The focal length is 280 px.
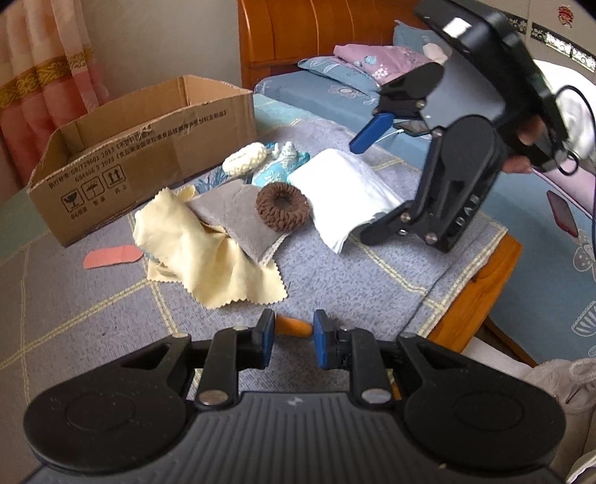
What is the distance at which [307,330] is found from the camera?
0.159 metres

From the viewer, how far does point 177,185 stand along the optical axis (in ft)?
0.888

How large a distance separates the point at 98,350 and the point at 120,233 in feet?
0.389

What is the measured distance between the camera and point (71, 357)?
14.3 cm

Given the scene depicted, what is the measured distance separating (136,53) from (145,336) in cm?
112.6

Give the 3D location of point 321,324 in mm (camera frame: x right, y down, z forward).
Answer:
(12, 33, 123)

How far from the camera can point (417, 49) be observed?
4.006 ft

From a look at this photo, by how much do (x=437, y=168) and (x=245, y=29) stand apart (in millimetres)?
1115

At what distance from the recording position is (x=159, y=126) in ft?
0.715

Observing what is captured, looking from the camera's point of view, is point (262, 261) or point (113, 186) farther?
point (113, 186)

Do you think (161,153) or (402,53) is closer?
(161,153)

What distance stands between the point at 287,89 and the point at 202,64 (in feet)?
1.443

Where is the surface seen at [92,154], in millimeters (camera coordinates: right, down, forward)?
(-179, -85, 187)

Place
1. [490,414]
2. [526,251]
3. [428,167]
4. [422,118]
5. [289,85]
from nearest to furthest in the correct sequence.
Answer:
1. [490,414]
2. [428,167]
3. [422,118]
4. [526,251]
5. [289,85]

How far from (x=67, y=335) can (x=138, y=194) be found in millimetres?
154

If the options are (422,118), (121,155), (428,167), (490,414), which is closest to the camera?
(490,414)

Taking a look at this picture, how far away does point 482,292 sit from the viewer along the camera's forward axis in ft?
0.601

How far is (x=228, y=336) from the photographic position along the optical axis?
0.095m

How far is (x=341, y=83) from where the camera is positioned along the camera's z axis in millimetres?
943

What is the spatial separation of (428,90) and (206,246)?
0.667ft

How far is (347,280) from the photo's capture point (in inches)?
7.64

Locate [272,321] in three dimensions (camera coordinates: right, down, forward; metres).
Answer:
(-0.011, 0.034, 0.130)

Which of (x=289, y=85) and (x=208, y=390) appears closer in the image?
(x=208, y=390)
